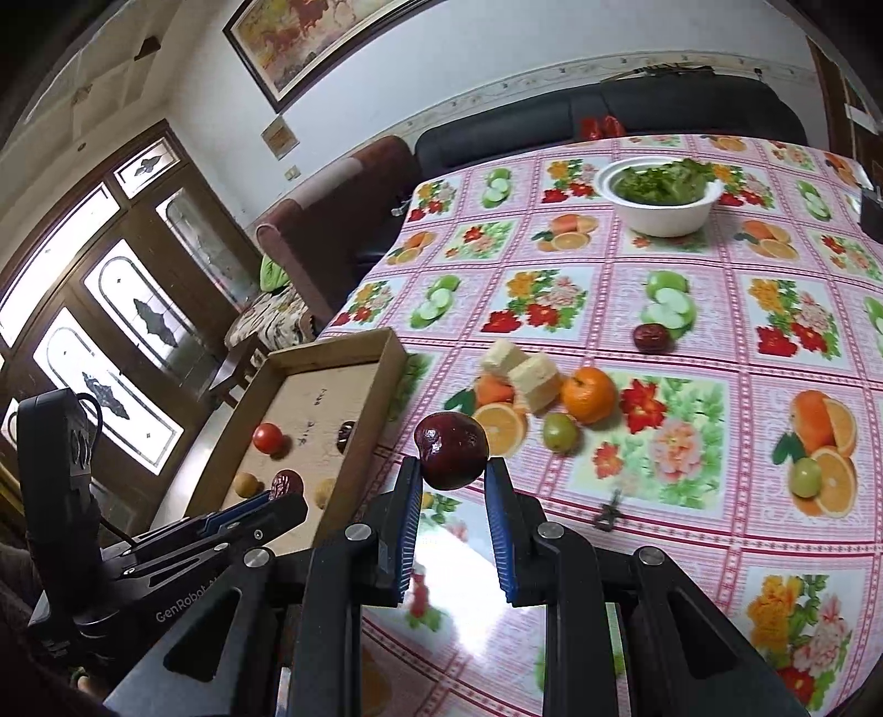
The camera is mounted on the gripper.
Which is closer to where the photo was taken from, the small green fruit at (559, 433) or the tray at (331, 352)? the small green fruit
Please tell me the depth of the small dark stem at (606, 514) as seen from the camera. 168 millimeters
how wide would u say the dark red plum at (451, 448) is 25 millimeters
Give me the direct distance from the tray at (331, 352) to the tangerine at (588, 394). 273 millimeters
